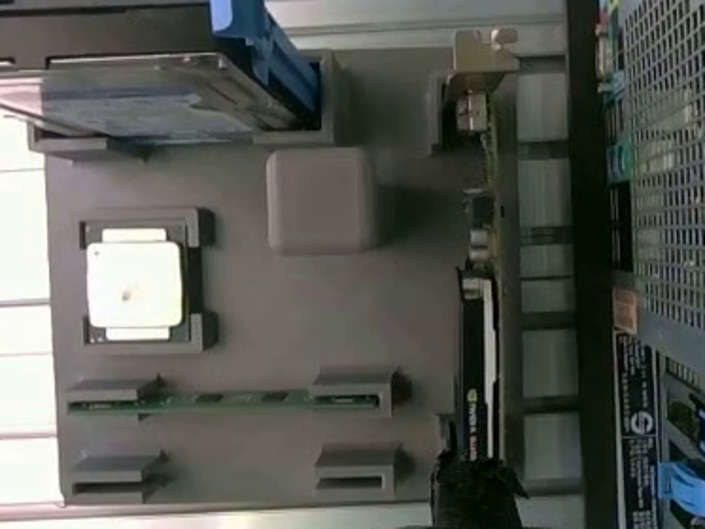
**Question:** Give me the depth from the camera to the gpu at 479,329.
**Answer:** 26.7 centimeters

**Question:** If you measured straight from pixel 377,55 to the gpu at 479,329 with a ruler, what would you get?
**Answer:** 14.5 centimeters

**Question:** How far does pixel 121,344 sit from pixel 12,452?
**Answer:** 8.4 centimeters

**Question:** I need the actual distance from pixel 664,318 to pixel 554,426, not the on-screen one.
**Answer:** 11.3 centimeters

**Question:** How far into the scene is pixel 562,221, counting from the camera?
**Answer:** 34.0 centimeters

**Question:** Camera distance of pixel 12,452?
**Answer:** 37.6 centimeters

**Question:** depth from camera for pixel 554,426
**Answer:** 34.3 centimeters

